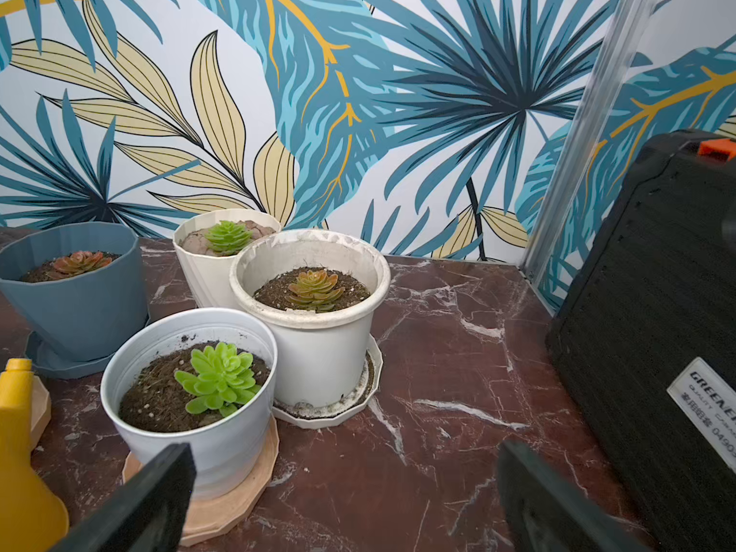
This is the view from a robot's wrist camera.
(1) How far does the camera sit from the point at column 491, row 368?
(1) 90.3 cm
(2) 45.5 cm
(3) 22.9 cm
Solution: 2
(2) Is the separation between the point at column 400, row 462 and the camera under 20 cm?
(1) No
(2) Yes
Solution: 1
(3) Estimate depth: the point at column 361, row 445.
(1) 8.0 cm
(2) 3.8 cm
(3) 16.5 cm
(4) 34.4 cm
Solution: 4
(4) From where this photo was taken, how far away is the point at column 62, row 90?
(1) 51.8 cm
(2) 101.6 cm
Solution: 1
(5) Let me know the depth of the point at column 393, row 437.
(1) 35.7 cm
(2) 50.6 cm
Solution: 1
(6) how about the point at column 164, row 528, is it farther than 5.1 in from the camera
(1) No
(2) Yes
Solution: 1
